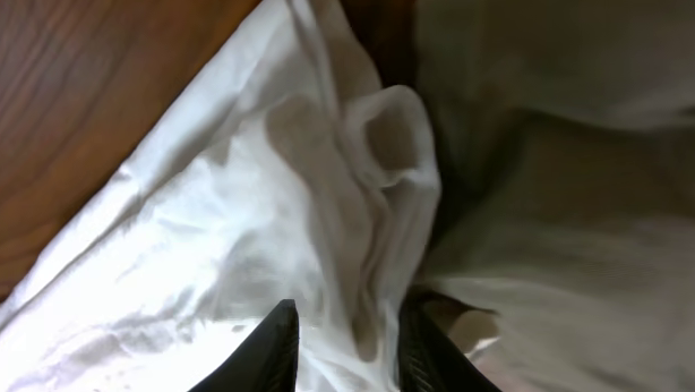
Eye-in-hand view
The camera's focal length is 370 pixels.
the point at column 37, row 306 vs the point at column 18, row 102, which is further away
Looks like the point at column 37, row 306.
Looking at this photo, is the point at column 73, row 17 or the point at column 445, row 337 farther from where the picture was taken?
the point at column 73, row 17
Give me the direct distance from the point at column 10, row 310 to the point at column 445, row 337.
The distance is about 313 millimeters.
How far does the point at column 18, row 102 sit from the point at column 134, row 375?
About 166 millimeters, straight-line.
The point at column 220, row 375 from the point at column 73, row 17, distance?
roughly 173 millimeters
